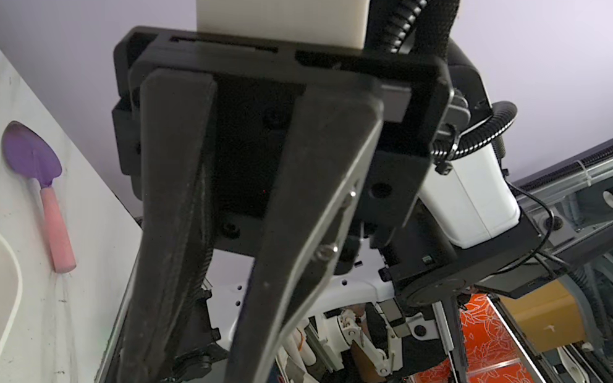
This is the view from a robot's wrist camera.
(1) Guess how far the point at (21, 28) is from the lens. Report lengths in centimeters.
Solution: Approx. 57.8 cm.
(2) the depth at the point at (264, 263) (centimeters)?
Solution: Approx. 9.3 cm.
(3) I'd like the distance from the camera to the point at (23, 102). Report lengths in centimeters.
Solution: Approx. 53.0 cm.
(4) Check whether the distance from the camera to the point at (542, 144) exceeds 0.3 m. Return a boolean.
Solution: True
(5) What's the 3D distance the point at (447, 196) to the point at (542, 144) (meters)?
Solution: Approx. 0.514 m.
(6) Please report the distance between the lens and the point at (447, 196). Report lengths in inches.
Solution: Approx. 14.0 in.
